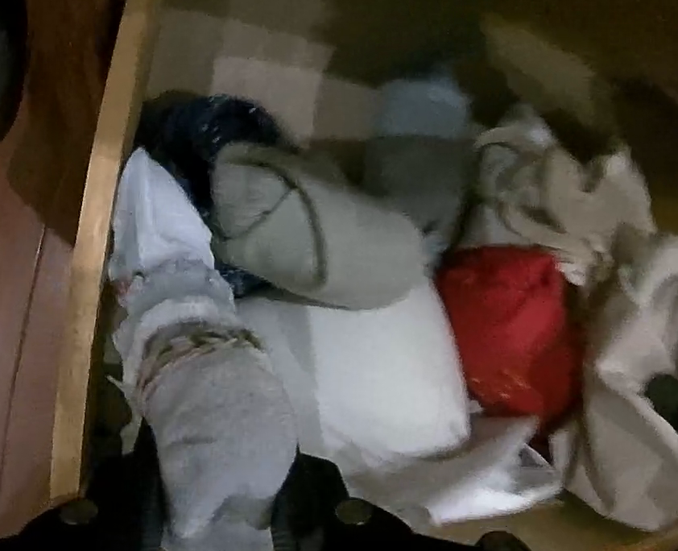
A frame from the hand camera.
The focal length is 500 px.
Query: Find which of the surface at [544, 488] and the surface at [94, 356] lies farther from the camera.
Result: The surface at [544, 488], I'd say.
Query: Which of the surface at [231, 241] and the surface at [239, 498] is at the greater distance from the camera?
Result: It would be the surface at [231, 241].
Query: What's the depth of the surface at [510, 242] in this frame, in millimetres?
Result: Maybe 211mm.
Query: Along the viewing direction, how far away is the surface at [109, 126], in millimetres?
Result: 133mm, roughly.
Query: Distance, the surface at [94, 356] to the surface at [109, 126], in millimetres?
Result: 71mm
